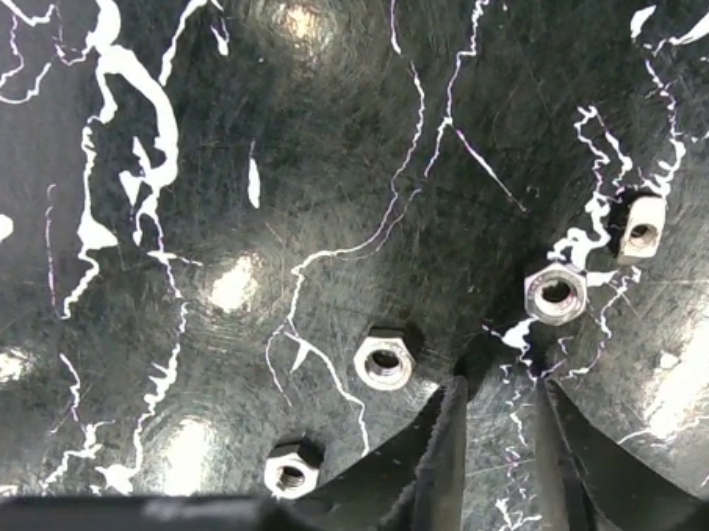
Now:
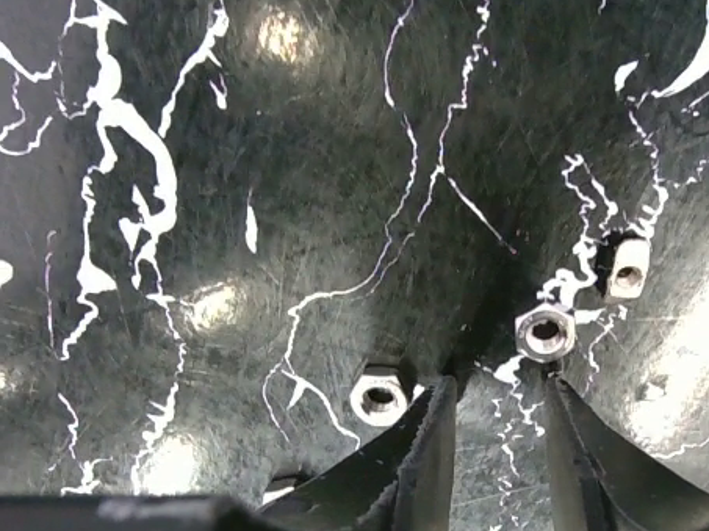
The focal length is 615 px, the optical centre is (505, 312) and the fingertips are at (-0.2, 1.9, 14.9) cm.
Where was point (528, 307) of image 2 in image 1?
[539, 267]
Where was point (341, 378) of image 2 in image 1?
[346, 340]
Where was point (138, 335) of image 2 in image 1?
[140, 294]
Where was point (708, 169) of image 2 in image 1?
out of view
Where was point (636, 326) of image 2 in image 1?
[650, 290]
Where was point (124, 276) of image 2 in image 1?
[125, 232]
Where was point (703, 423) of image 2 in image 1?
out of view
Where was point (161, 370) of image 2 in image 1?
[163, 330]
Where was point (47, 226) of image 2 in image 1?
[47, 179]
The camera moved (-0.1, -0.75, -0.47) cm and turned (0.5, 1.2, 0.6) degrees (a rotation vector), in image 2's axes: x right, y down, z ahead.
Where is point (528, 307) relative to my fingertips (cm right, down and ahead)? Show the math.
In image 1: (539, 267)
Lens distortion: small
Corrected for the turn = (539, 267) rotated by (-0.5, -1.2, -0.6) degrees = (526, 272)
Disparity in y = 272 - 307 = -35 px
Pixels from centre = 272 - 312 = -40 px
Depth = (focal length × move down - pixels from centre × move ahead) / disparity = (615 × (-0.75) - (-40) × (-0.47)) / (-35) = (-461.25 - 18.8) / (-35) = -480.05 / (-35) = 13.7 cm
Right of the camera = (x - centre x) × depth / focal length = (528 - 505) × 13.7 / 615 = 0.5 cm
Down from the camera = (y - centre y) × depth / focal length = (307 - 312) × 13.7 / 615 = -0.1 cm
From the fingertips = (right, down, depth) - fingertips = (0.5, -0.1, 13.7) - (-0.2, 1.9, 14.9) = (0.7, -2.0, -1.2) cm
If I closed now, would that point be between the fingertips? no
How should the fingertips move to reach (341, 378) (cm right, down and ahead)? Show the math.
In image 1: (346, 340)
Lens distortion: small
Corrected for the turn = (346, 340) rotated by (-0.5, -1.2, -0.6) degrees = (332, 347)
Disparity in y = 347 - 378 = -31 px
Pixels from centre = 347 - 312 = 35 px
Depth = (focal length × move down - pixels from centre × move ahead) / disparity = (615 × (-0.75) - 35 × (-0.47)) / (-31) = (-461.25 - (-16.45)) / (-31) = -444.8 / (-31) = 14.3 cm
Right of the camera = (x - centre x) × depth / focal length = (341 - 505) × 14.3 / 615 = -3.8 cm
Down from the camera = (y - centre y) × depth / focal length = (378 - 312) × 14.3 / 615 = 1.5 cm
From the fingertips = (right, down, depth) - fingertips = (-3.8, 1.5, 14.3) - (-0.2, 1.9, 14.9) = (-3.6, -0.4, -0.6) cm
If I closed now, would that point be between the fingertips? maybe
